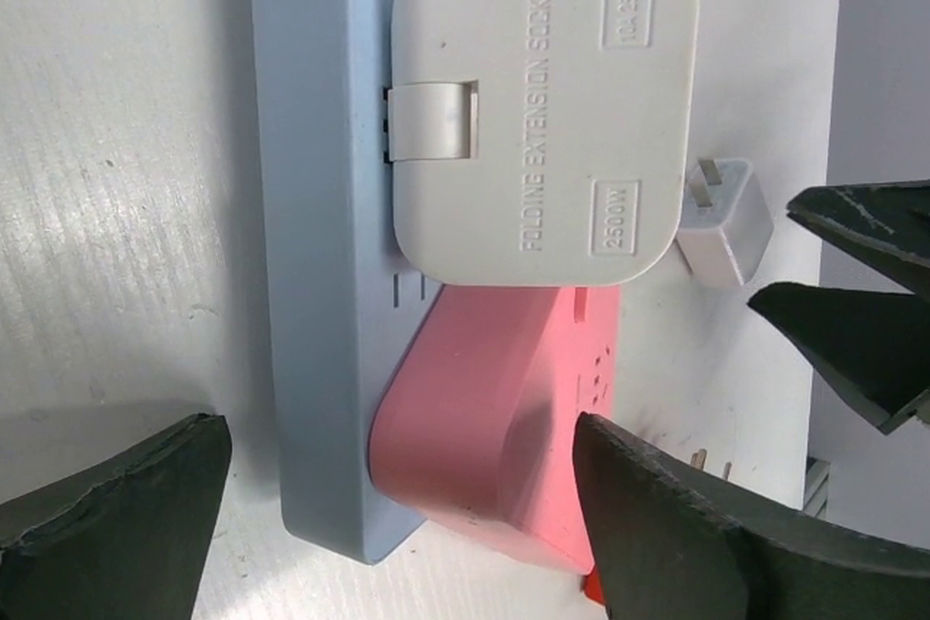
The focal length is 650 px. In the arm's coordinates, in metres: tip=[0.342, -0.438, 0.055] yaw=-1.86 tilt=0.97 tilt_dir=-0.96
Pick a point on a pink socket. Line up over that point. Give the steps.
Pink socket: at (489, 418)
Spot straight below the gripper: (393, 434)
Gap right in the picture ≈ -0.003 m
Gap up in the picture ≈ 0.010 m
Picture right, in the arm's axes = (cos(yaw), sin(yaw)) = (cos(-1.86), sin(-1.86)) = (-0.285, -0.958)
Picture up, in the arm's axes = (-sin(yaw), cos(yaw)) = (0.958, -0.285)
Move = gap right × picture right + gap up × picture up = -0.003 × (-0.285, -0.958) + 0.010 × (0.958, -0.285) = (0.010, 0.000) m
Goal = tip + move = (0.342, -0.438) + (0.010, 0.000) = (0.352, -0.438) m
Distance to move = √(0.010² + 0.000²) = 0.010 m
Lined up to begin with (within 0.02 m)? 0.010 < 0.02, so yes
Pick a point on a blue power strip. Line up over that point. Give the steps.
Blue power strip: at (316, 289)
Spot straight below the gripper: (393, 434)
Gap right in the picture ≈ -0.023 m
Gap up in the picture ≈ 0.034 m
Picture right, in the arm's axes = (cos(yaw), sin(yaw)) = (cos(-1.86), sin(-1.86)) = (-0.285, -0.958)
Picture up, in the arm's axes = (-sin(yaw), cos(yaw)) = (0.958, -0.285)
Move = gap right × picture right + gap up × picture up = -0.023 × (-0.285, -0.958) + 0.034 × (0.958, -0.285) = (0.039, 0.012) m
Goal = tip + move = (0.342, -0.438) + (0.039, 0.012) = (0.381, -0.426) m
Distance to move = √(0.039² + 0.012²) = 0.041 m
Lined up to begin with (within 0.02 m)? 0.041 ≥ 0.02, so no
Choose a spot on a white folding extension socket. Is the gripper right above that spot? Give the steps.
White folding extension socket: at (539, 130)
Spot straight below the gripper: (393, 434)
Gap right in the picture ≈ -0.001 m
Gap up in the picture ≈ 0.061 m
Picture right, in the arm's axes = (cos(yaw), sin(yaw)) = (cos(-1.86), sin(-1.86)) = (-0.285, -0.958)
Picture up, in the arm's axes = (-sin(yaw), cos(yaw)) = (0.958, -0.285)
Move = gap right × picture right + gap up × picture up = -0.001 × (-0.285, -0.958) + 0.061 × (0.958, -0.285) = (0.059, -0.016) m
Goal = tip + move = (0.342, -0.438) + (0.059, -0.016) = (0.401, -0.454) m
Distance to move = √(0.059² + (-0.016)²) = 0.061 m
Lined up (within 0.02 m)? 0.061 ≥ 0.02, so no
